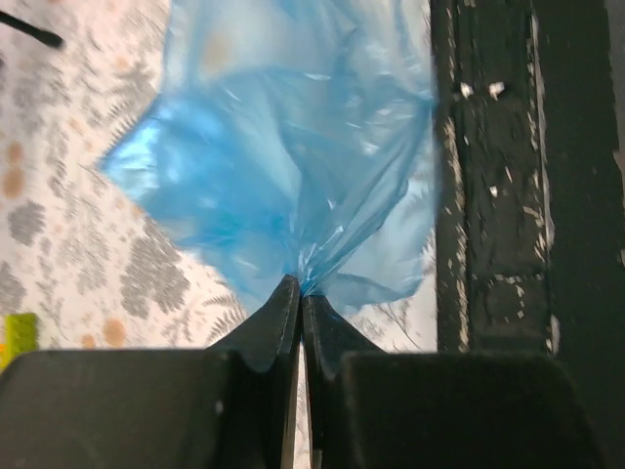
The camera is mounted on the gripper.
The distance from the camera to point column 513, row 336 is 32 cm.
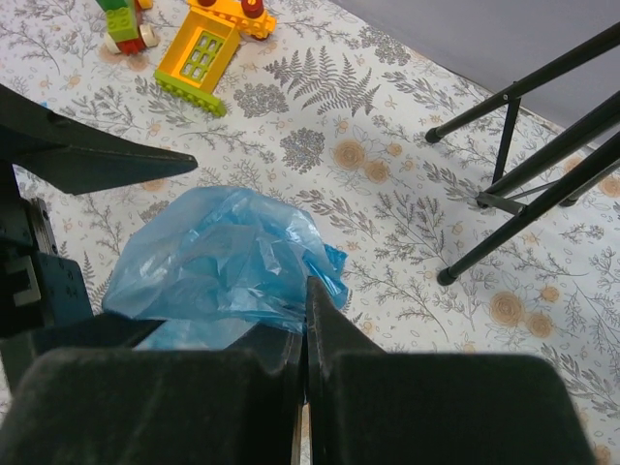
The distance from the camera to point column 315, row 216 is 47 cm.
